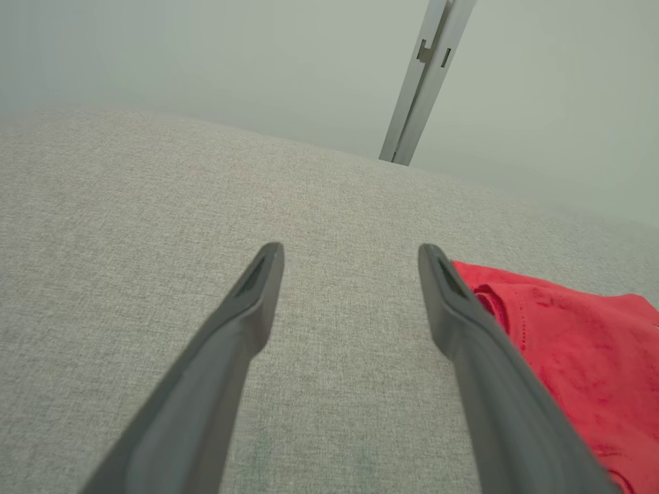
Depth of point (658, 283) from the viewer? [centimetres] Format: JSON
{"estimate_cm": 34.5}

Quick one: point (75, 270) or point (133, 158), which is farther out from the camera? Format: JSON
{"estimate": "point (133, 158)"}

Point (191, 169) is how far from the camera? [centimetres] Format: JSON
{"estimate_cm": 31.6}

Looking at this photo, what's the depth of point (186, 184)? [centimetres] Format: JSON
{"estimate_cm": 29.4}

